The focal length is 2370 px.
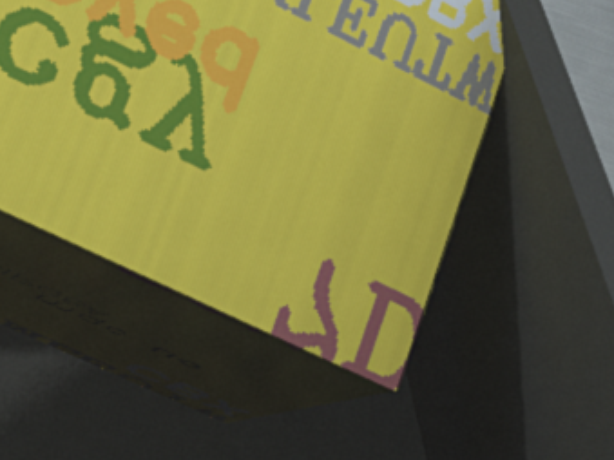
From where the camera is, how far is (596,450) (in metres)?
0.300

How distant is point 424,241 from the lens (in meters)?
0.336

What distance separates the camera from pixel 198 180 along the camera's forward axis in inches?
12.71

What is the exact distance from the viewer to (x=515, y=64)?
33.7 cm

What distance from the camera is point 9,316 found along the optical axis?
0.366m

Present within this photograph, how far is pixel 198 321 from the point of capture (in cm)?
33.1

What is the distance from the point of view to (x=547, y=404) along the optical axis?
32.8cm

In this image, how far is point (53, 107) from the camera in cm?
31.6

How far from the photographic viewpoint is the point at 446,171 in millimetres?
339
